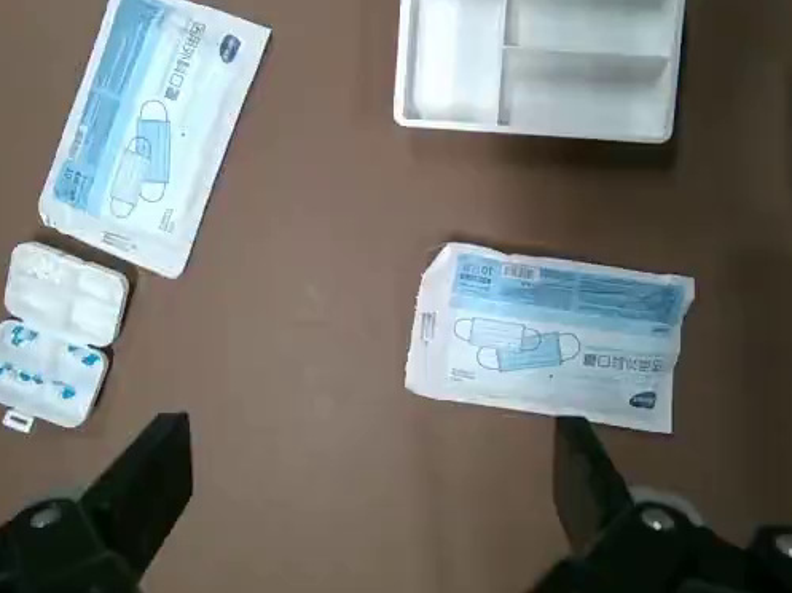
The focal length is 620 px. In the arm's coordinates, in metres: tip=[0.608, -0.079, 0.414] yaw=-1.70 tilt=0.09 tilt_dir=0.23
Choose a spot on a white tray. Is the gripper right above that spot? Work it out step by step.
White tray: pixel (513, 47)
Spot straight below the gripper: (422, 259)
Offset right in the picture ~ 0.082 m
Offset up in the picture ~ 0.188 m
Picture right, in the arm's axes = (cos(yaw), sin(yaw)) = (cos(-1.70), sin(-1.70)) = (-0.129, -0.992)
Picture up, in the arm's axes = (-sin(yaw), cos(yaw)) = (0.992, -0.129)
Move = offset right * picture right + offset up * picture up = 0.082 * (-0.129, -0.992) + 0.188 * (0.992, -0.129) = (0.176, -0.106) m
Goal = tip + move = (0.608, -0.079) + (0.176, -0.106) = (0.784, -0.185) m
Length of the move = sqrt(0.176**2 + (-0.106)**2) = 0.205 m
Lined up (within 0.02 m)? 0.205 >= 0.02, so no
